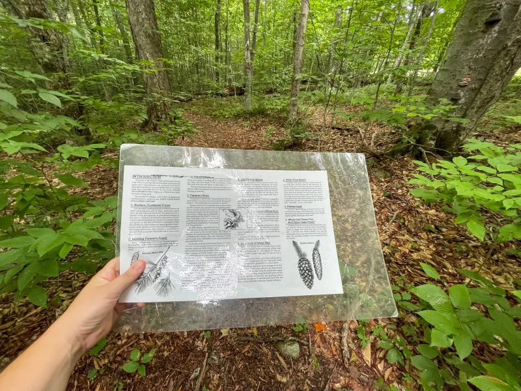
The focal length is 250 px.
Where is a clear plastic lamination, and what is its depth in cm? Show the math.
Location: (292, 308)
Opposite edges: (118, 242), (380, 249)
Span in the image = sqrt((380 - 118)^2 + (249 - 242)^2) = 262 px
True span ≈ 44.7 cm
Depth = focal length * true span / span in the image = 250 * 44.7 / 262 = 42.7 cm
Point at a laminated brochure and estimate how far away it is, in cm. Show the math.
Location: (226, 233)
Opposite edges: (121, 229), (334, 239)
Span in the image = sqrt((334 - 121)^2 + (239 - 229)^2) = 213 px
True span ≈ 34.4 cm
Depth = focal length * true span / span in the image = 250 * 34.4 / 213 = 40.4 cm
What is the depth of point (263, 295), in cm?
39.2
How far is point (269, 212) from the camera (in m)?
0.415
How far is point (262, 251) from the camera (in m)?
0.402
